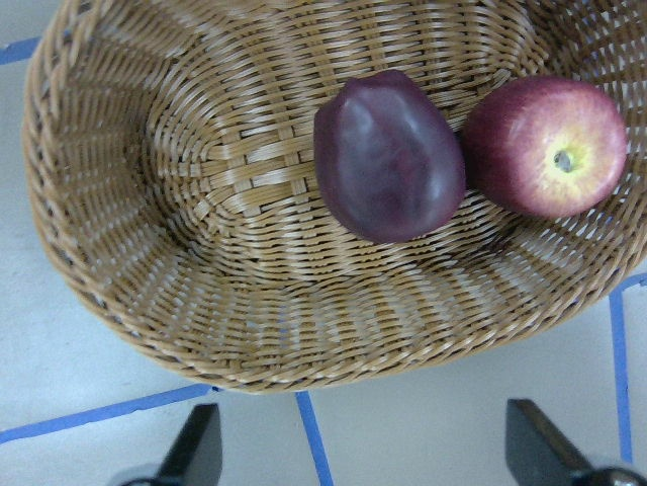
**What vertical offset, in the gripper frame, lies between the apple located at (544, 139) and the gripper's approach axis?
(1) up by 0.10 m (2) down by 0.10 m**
1

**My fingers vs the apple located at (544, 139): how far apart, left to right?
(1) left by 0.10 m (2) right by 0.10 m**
2

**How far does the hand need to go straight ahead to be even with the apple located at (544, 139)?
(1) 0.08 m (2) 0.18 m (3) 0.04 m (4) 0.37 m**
1

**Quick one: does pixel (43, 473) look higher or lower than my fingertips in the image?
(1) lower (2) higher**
1

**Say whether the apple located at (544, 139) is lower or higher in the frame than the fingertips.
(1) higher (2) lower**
1

